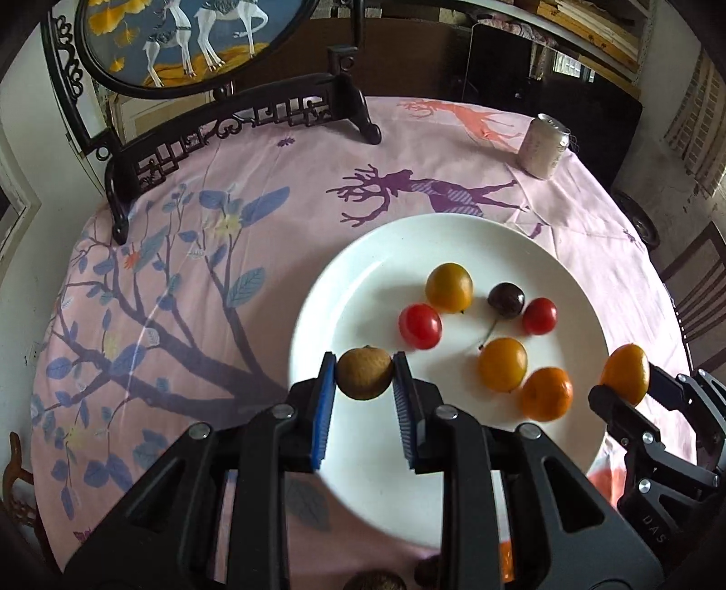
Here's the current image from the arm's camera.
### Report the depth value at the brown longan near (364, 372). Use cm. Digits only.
11.1

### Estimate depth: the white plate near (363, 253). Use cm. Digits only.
20.7

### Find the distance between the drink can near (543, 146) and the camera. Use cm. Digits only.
29.0

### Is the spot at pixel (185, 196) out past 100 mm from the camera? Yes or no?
yes

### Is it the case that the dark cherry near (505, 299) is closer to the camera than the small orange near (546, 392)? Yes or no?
no

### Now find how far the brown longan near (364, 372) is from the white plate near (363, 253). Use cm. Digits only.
11.3

